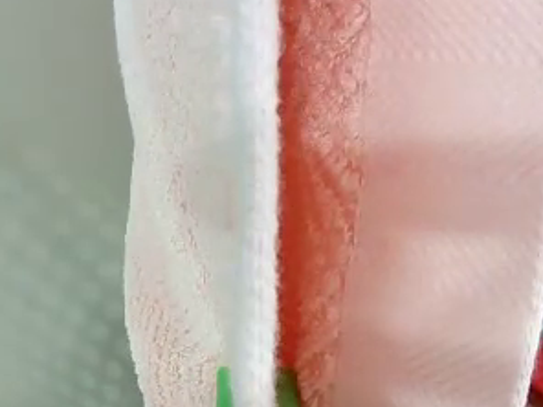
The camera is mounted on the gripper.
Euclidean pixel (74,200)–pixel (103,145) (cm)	4.5
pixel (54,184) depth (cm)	45.2
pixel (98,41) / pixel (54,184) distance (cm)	10.6
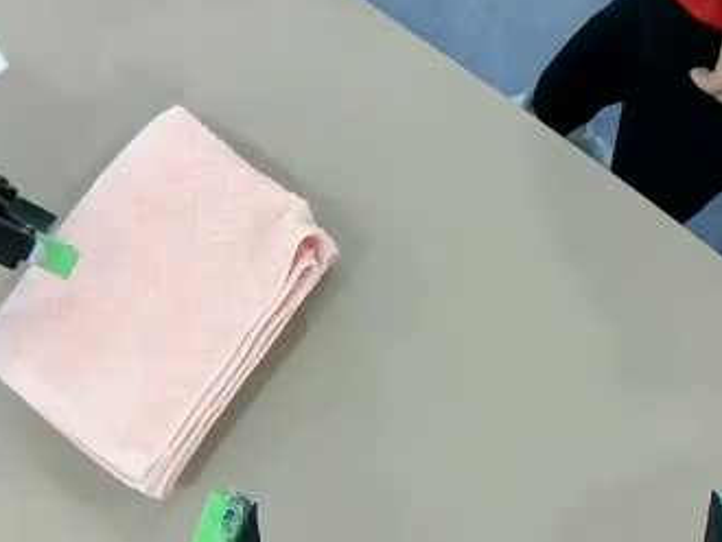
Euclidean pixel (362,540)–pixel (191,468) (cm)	15.0
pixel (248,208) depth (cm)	59.8
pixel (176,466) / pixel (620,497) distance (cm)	36.5
